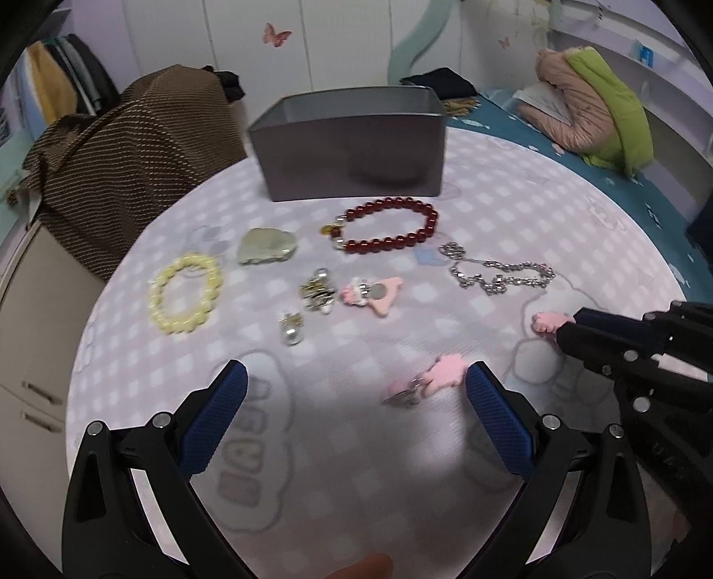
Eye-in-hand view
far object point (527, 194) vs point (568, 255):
point (527, 194)
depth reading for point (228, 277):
171 mm
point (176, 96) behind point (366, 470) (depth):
308 mm
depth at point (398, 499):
89 mm
